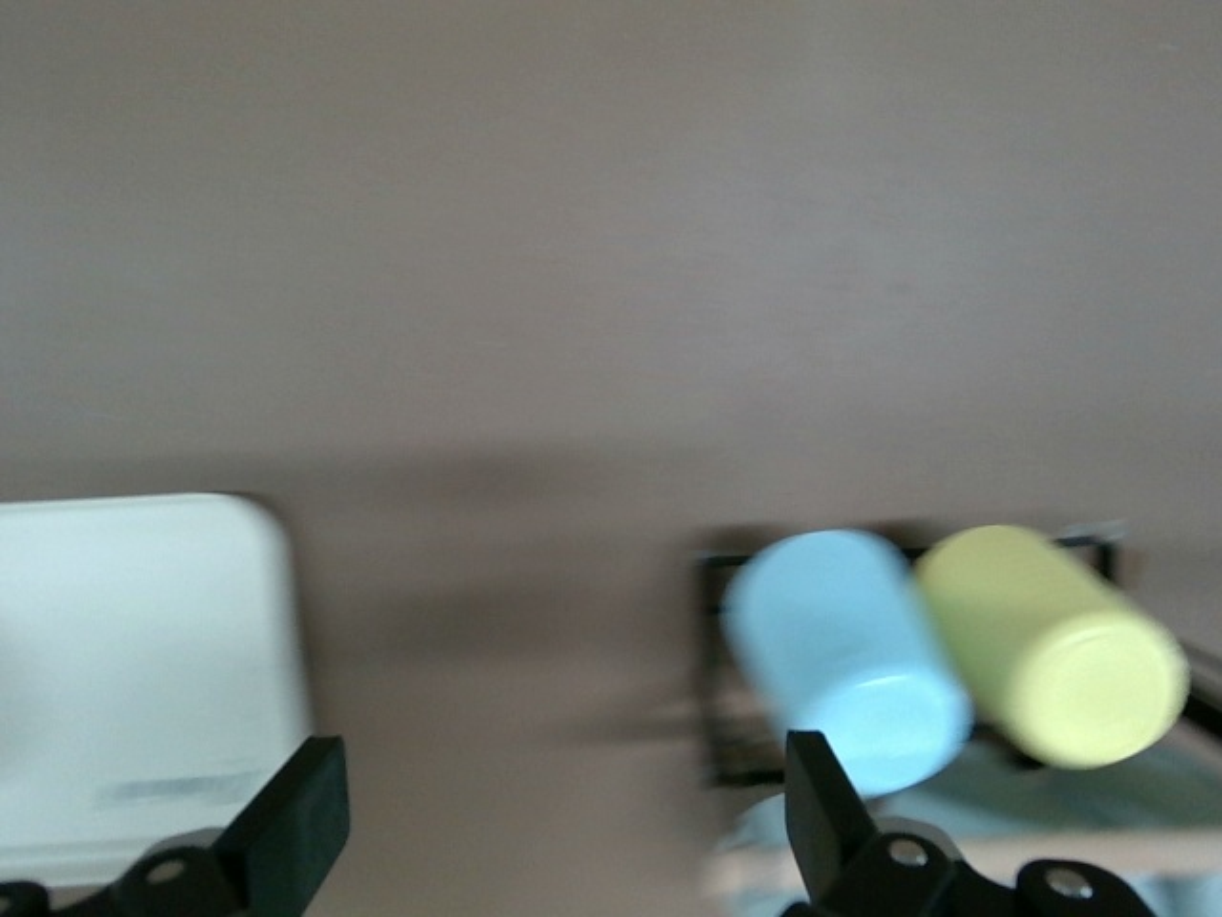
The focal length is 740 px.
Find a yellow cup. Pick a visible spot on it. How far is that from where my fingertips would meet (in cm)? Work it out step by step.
Where the fingertips would meet: at (570, 746), depth ≈ 16.4 cm
Yellow cup: at (1075, 673), depth ≈ 24.5 cm
Forward = object depth - fingertip depth = 24.5 - 16.4 = 8.1 cm
Right of the fingertips ≈ 16.3 cm
Down from the fingertips ≈ 0.7 cm
Straight-line distance = √(forward² + right² + down²) = √(8.1² + 16.3² + 0.7²) = 18.2 cm
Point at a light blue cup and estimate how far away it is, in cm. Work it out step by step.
Location: (829, 635)
Edges: (789, 539), (902, 788)
Apparent size = √((902 - 789)² + (788 - 539)²) = 273 px
Real size ≈ 10.4 cm
Distance from the camera = focal length × real size / apparent size = 740 × 10.4 / 273 = 28.2 cm
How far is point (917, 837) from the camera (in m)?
0.11
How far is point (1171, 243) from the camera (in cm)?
38.4
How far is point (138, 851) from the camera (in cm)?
42.6
